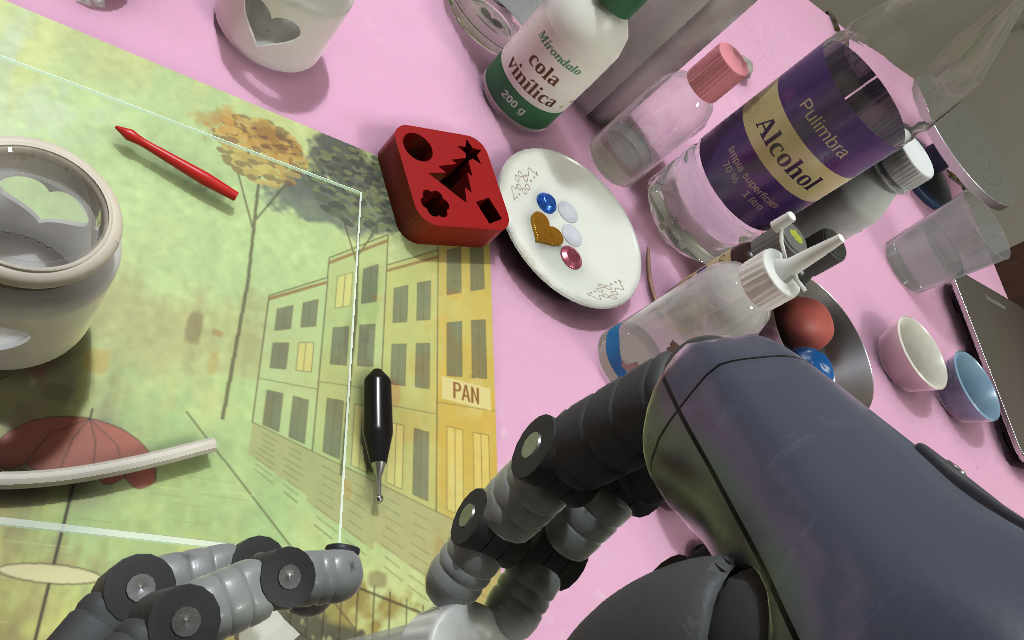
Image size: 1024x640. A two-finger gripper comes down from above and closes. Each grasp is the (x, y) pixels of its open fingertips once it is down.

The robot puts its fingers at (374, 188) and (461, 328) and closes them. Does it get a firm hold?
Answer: No

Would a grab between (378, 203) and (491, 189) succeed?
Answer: Yes

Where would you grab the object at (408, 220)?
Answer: [[387, 129], [469, 260]]

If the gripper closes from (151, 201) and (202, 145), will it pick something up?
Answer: Yes

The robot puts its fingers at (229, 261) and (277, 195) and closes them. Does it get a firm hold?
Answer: No

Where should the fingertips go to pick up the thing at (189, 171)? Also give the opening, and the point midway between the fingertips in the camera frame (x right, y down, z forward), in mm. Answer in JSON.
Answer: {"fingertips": [[157, 190], [185, 150]], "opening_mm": 27, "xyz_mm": [-146, -64, 340]}

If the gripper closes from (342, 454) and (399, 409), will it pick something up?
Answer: No

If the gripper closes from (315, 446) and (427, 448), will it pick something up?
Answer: Yes

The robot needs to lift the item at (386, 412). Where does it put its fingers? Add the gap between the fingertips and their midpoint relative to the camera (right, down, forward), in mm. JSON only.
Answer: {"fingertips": [[335, 430], [407, 441]], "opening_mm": 34, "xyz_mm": [-60, 50, 341]}

